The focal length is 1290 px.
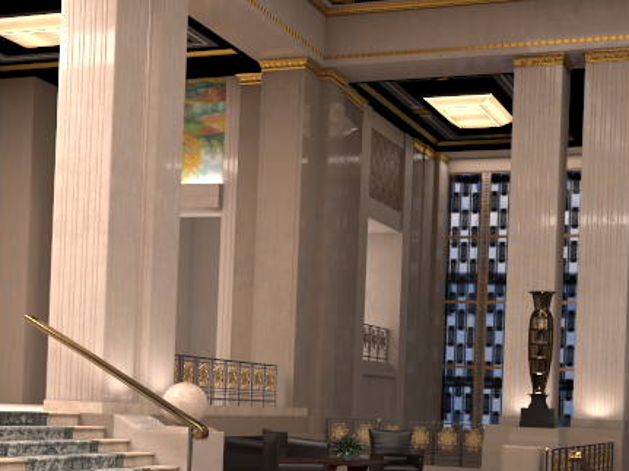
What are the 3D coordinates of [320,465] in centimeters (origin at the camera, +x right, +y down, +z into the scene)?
(7, 268, 1481)

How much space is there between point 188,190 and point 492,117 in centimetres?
580

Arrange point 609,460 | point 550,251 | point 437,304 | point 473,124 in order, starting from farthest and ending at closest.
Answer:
1. point 437,304
2. point 473,124
3. point 550,251
4. point 609,460

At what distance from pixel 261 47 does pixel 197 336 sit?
10.8 meters

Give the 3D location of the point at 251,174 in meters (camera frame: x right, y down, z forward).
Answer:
(-1.00, -0.95, 20.59)

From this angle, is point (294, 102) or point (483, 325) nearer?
point (294, 102)

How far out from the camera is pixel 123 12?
1444 cm

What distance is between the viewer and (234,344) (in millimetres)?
20309

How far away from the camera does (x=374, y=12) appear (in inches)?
790

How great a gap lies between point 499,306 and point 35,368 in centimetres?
995

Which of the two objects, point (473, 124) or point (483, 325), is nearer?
point (473, 124)

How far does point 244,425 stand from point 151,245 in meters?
3.47

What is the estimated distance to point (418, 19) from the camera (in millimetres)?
19795

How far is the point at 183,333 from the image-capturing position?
28.4m

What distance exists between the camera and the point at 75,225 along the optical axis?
14141 millimetres

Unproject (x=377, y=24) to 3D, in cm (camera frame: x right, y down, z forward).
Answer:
(94, -316, 2003)

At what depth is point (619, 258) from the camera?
60.5ft

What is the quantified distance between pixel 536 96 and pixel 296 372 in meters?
5.33

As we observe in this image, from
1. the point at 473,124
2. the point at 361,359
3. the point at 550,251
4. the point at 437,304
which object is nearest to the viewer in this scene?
the point at 550,251

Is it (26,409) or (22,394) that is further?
(22,394)

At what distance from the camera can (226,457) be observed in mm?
16064

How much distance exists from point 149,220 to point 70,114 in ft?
5.07

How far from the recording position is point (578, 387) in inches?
724
